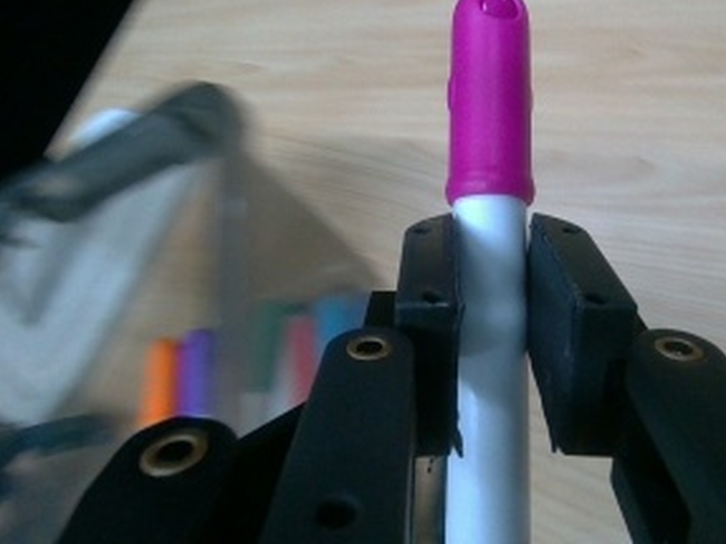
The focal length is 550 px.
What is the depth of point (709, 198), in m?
0.23
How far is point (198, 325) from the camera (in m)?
0.34
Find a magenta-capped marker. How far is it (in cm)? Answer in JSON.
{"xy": [492, 29], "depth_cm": 10.1}
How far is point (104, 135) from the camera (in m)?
0.22
